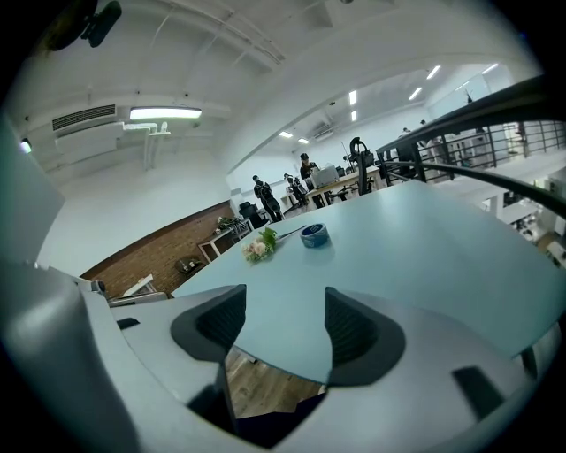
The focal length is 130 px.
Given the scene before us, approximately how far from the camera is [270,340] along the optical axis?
0.576 feet

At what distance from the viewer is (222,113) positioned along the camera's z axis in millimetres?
2365

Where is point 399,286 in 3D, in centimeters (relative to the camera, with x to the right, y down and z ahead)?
(18.1, 9.7, 15.9)

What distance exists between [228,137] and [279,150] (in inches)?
136.69

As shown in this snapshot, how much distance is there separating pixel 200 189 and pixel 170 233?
1253 millimetres

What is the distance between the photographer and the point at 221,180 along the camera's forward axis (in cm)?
346.2

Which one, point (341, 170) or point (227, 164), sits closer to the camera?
point (227, 164)

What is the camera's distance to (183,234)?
2563 millimetres

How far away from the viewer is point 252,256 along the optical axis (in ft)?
1.621

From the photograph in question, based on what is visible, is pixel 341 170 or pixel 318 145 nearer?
pixel 341 170

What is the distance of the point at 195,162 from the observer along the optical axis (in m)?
2.912

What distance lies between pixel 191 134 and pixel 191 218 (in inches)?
77.82

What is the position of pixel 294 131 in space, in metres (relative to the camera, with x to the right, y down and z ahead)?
(0.510, -4.086, 5.236)

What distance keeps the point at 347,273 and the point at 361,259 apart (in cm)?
5.0

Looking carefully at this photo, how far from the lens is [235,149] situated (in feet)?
9.864

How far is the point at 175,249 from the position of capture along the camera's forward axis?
2.366 meters

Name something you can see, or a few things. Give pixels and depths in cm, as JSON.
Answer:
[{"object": "tape", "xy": [314, 234], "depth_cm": 39.4}]

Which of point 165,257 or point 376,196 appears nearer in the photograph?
point 376,196
